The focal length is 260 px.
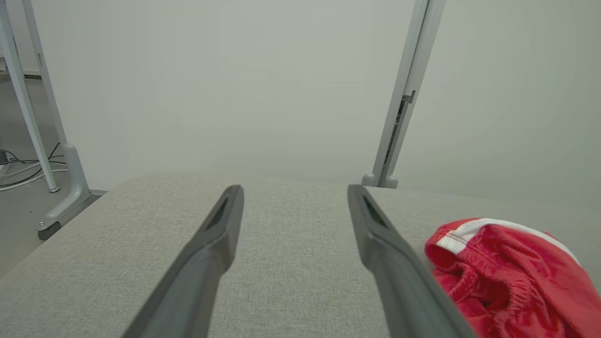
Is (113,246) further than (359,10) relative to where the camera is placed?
No

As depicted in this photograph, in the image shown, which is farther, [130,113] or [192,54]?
[130,113]

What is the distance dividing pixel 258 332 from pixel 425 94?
70.4cm

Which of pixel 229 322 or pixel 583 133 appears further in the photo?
pixel 583 133

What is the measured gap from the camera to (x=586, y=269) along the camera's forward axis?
0.319 metres

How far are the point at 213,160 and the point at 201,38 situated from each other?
33.8 centimetres

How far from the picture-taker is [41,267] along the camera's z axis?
26.4cm

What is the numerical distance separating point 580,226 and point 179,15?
3.085ft

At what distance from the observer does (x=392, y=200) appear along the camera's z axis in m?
0.441

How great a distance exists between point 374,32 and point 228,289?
649 millimetres

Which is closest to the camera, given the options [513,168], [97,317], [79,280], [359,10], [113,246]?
[97,317]

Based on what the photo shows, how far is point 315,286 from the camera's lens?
0.263 m

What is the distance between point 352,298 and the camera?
254 millimetres

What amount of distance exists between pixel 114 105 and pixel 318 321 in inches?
31.96

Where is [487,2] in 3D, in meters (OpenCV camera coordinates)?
(0.444, -0.396, 0.605)

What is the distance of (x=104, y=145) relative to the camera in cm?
79.5

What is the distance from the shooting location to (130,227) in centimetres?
32.8

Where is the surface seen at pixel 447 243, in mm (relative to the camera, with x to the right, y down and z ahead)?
(143, 73, 252)

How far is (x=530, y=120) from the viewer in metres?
0.726

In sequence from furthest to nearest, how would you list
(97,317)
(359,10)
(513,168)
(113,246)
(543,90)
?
(513,168) → (543,90) → (359,10) → (113,246) → (97,317)

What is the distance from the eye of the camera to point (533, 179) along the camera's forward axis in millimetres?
807

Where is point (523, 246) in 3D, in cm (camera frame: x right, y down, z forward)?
(19.1, 6.6, 21.7)

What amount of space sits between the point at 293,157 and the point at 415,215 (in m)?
0.459
